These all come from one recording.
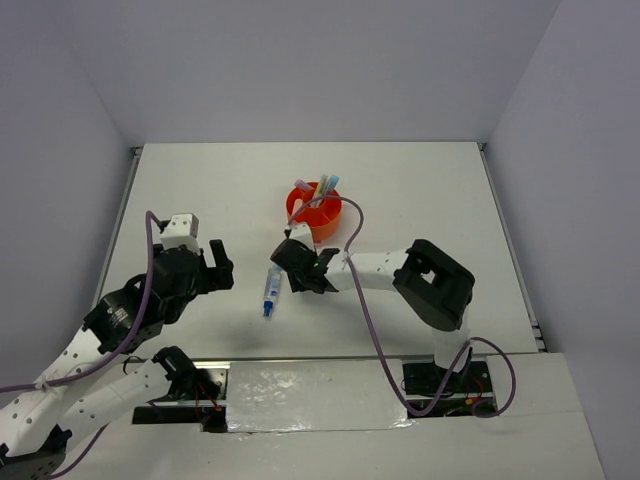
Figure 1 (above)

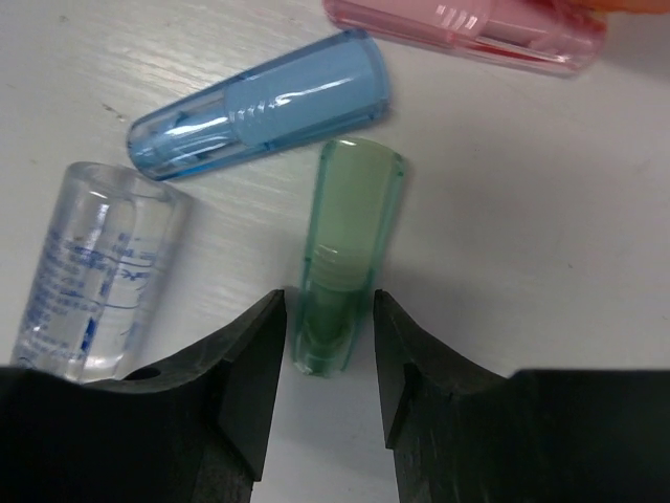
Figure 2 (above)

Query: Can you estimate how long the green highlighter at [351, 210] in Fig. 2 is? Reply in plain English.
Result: I'd guess 83 mm.
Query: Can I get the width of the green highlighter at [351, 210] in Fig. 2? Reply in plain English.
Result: 28 mm or so.
